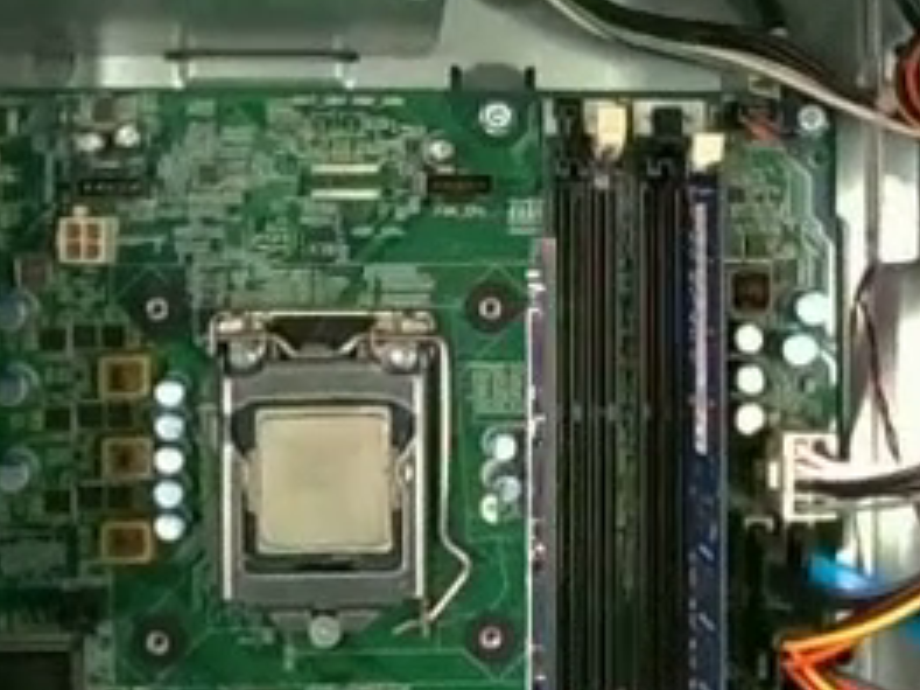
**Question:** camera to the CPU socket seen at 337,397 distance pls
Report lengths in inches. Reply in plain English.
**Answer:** It's about 12.2 inches away.

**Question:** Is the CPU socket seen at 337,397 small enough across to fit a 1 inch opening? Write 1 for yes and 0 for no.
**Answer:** 0

